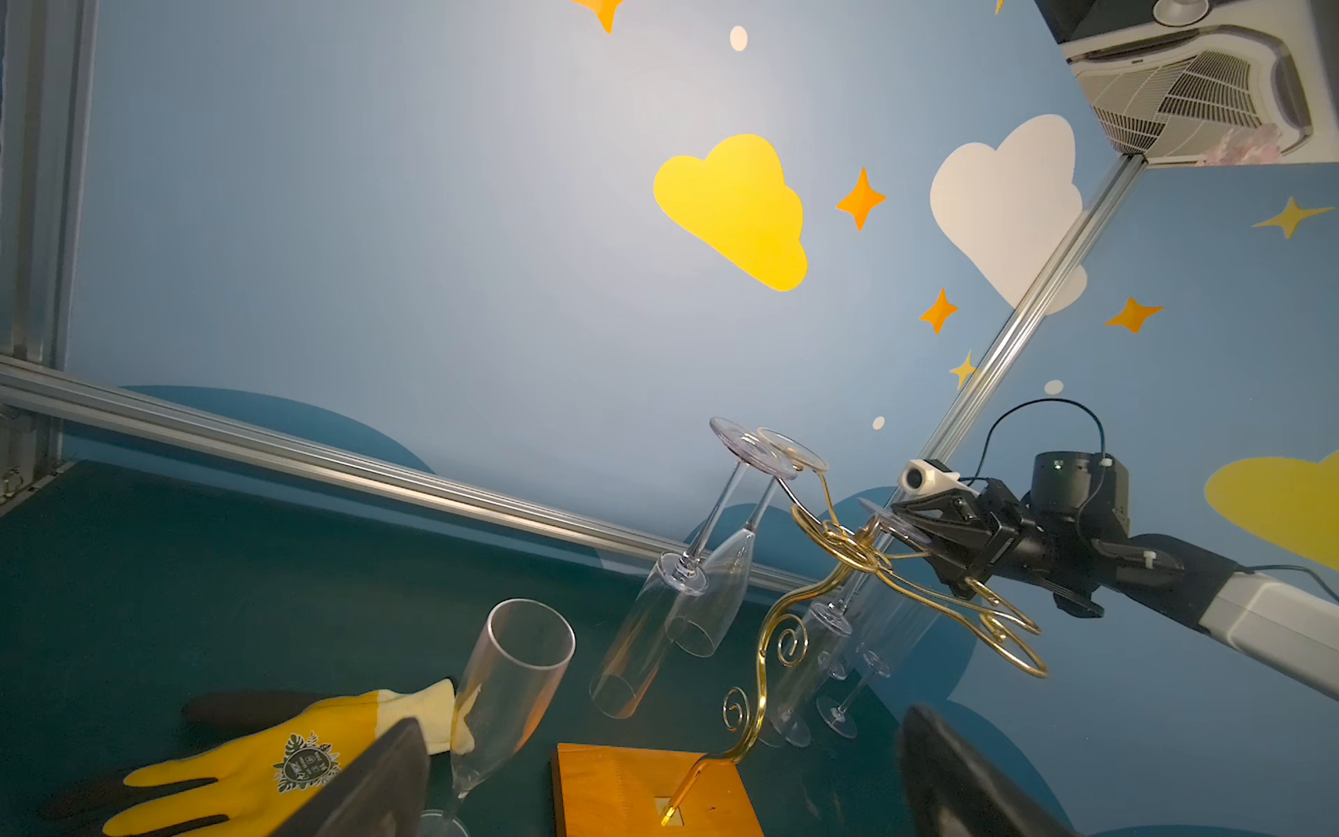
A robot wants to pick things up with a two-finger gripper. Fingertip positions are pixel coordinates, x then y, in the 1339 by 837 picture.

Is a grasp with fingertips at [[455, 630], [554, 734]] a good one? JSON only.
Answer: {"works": true}

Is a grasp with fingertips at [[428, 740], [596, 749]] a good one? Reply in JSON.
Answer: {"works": false, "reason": "slips"}

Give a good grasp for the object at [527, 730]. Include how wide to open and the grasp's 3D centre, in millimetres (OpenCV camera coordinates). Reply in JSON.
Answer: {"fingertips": [[456, 641], [570, 700]], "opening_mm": 73, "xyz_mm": [-86, 118, 275]}

